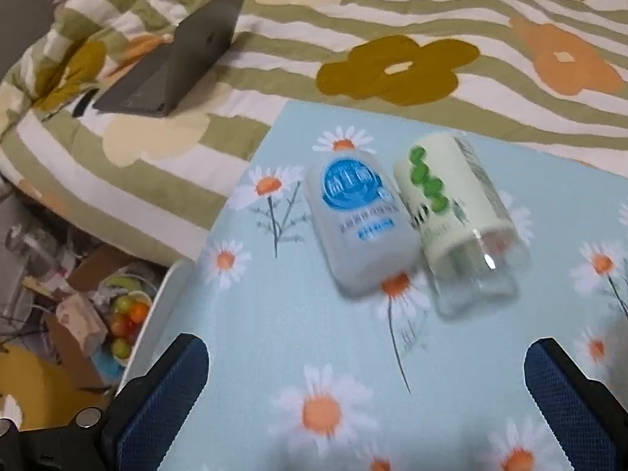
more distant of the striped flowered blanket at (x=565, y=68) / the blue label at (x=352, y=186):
striped flowered blanket
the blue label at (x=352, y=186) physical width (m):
0.036
